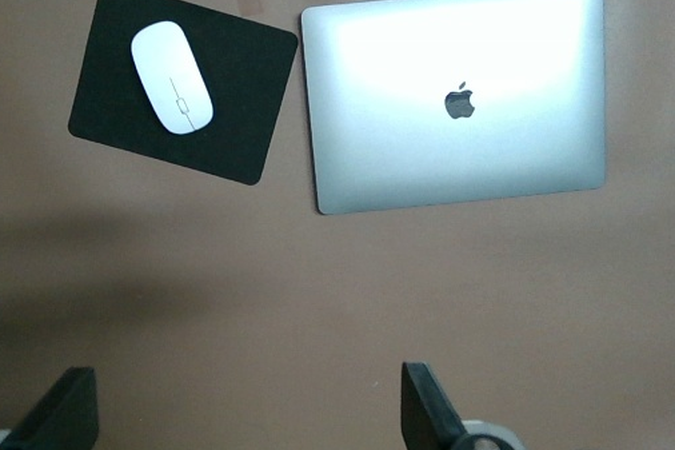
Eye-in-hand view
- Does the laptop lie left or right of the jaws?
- right
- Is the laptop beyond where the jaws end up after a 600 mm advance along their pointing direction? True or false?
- false
